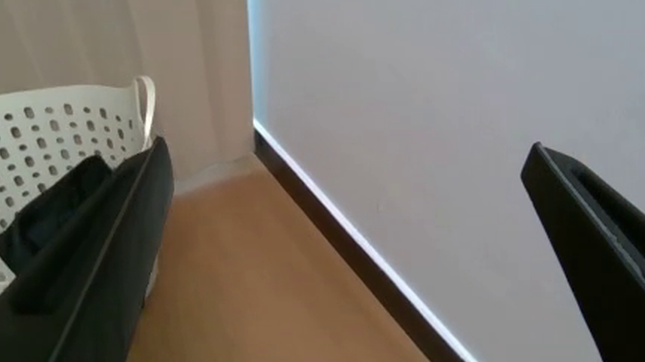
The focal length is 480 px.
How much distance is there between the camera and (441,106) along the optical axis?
60.3 cm

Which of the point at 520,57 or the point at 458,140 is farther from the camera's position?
the point at 458,140

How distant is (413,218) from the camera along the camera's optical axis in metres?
0.745

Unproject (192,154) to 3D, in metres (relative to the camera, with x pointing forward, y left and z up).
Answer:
(1.105, 0.293, 0.061)

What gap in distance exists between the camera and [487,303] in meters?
0.660

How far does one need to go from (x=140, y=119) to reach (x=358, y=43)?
383mm

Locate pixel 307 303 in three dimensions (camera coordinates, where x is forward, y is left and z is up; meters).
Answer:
(0.923, 0.026, -0.232)

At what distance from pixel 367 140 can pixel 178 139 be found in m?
0.473

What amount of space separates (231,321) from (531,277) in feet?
1.768

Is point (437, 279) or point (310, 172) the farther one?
point (310, 172)

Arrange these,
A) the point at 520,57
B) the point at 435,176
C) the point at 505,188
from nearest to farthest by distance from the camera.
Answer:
the point at 520,57 < the point at 505,188 < the point at 435,176

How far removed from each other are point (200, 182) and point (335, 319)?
0.474m

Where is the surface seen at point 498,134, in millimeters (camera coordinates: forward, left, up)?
(541, -195, 51)

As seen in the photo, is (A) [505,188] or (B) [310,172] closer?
(A) [505,188]

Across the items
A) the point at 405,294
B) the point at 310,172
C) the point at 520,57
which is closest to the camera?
the point at 520,57

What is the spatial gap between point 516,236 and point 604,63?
0.228 meters

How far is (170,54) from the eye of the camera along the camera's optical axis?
36.04 inches

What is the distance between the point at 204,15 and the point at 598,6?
0.697 meters

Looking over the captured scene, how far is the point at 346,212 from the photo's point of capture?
93.4cm

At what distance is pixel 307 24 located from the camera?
2.654 feet

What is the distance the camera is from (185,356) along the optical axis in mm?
836

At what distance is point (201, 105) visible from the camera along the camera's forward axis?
3.376ft

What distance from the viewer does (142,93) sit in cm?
80.0
